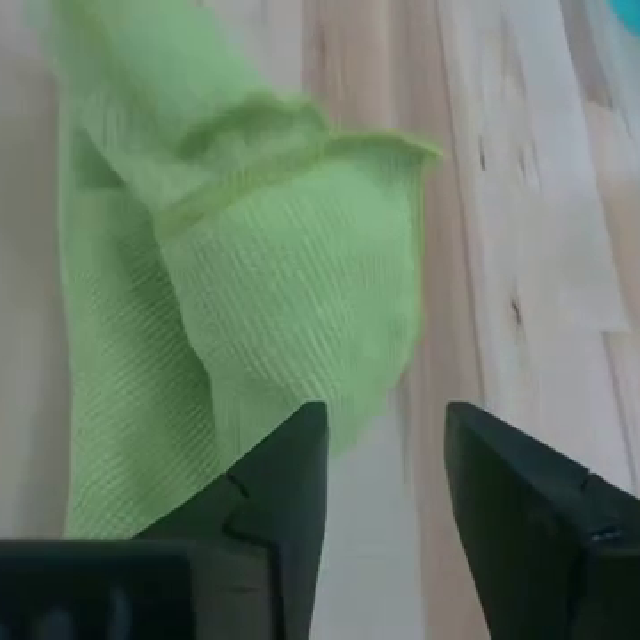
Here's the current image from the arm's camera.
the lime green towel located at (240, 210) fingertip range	5.2 centimeters
